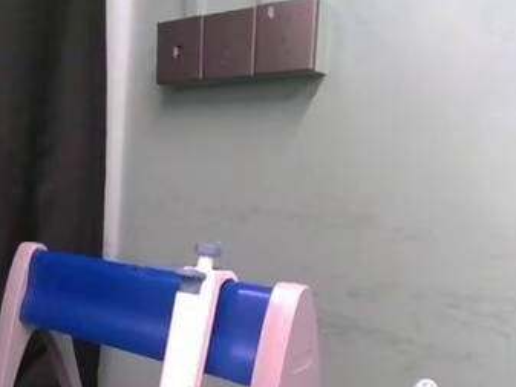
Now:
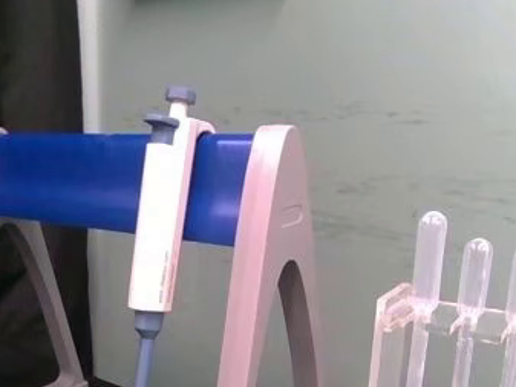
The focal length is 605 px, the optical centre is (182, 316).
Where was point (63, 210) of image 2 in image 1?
[94, 329]
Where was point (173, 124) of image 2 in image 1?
[201, 277]
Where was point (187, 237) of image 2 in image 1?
[208, 372]
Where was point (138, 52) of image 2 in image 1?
[164, 150]
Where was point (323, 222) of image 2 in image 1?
[331, 321]
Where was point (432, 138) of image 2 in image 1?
[435, 255]
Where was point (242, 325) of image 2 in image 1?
out of view
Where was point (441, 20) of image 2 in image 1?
[445, 151]
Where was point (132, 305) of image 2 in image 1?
out of view
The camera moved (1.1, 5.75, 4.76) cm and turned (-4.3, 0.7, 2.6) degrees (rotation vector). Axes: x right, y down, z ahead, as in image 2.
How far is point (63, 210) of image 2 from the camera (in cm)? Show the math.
Same point in image 1: (94, 329)
Lens distortion: small
Without the rotation = (94, 329) rotated by (4.3, -0.7, -2.6) degrees = (86, 288)
Shift in y = 288 − 210 = 78 px
Pixels from centre = 288 − 316 = -28 px
Depth = (focal length × move down − pixels from centre × move ahead) / shift = (605 × 5.75 − (-28) × 4.76) / 78 = (3478.75 − (-133.28)) / 78 = 3612.03 / 78 = 46.3 cm
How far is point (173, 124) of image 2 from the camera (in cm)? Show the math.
Same point in image 1: (201, 277)
Lens distortion: small
Without the rotation = (201, 277) rotated by (4.3, -0.7, -2.6) degrees = (191, 230)
Shift in y = 230 − 124 = 106 px
Pixels from centre = 230 − 316 = -86 px
Depth = (focal length × move down − pixels from centre × move ahead) / shift = (605 × 5.75 − (-86) × 4.76) / 106 = (3478.75 − (-409.36)) / 106 = 3888.11 / 106 = 36.7 cm
